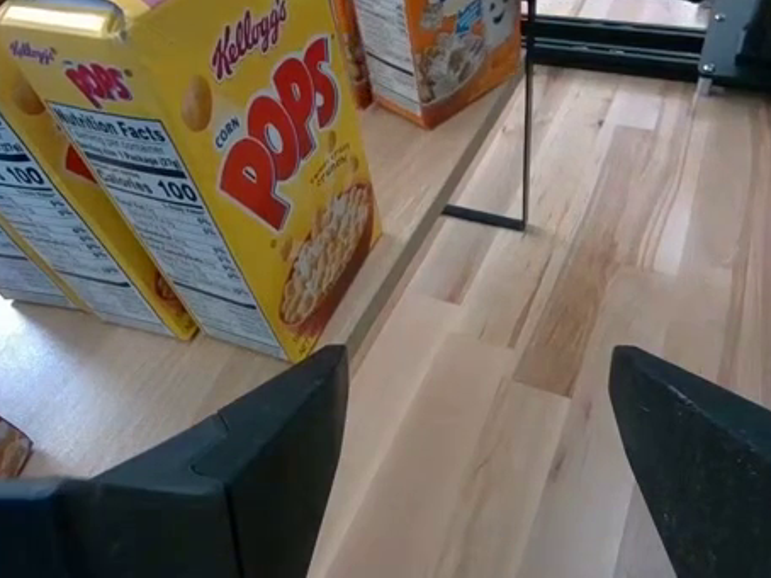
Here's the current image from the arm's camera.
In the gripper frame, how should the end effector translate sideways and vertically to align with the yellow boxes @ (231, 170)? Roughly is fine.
6cm left; 3cm up
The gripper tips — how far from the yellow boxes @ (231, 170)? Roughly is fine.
8cm
